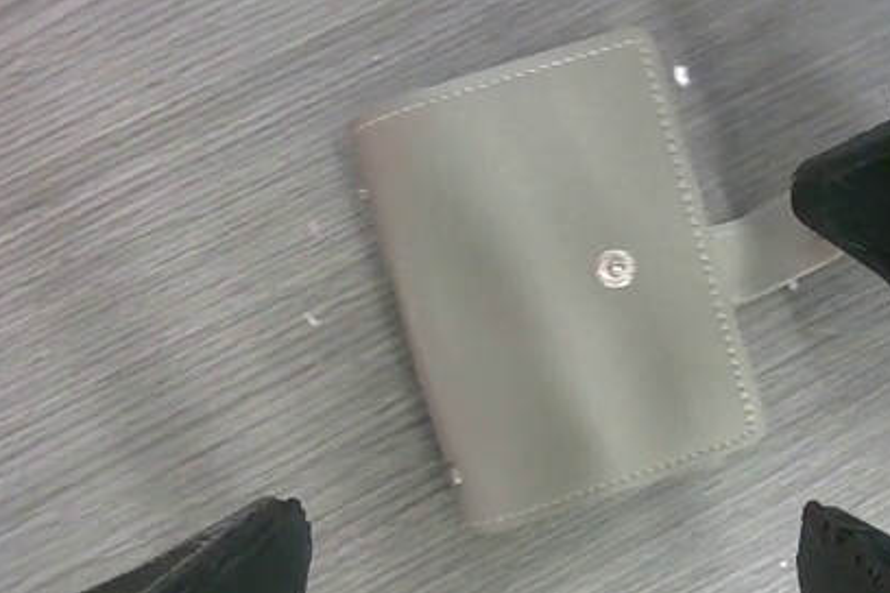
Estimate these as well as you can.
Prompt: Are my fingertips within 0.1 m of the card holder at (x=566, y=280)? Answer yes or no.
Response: Yes

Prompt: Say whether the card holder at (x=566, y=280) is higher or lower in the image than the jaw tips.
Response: Higher

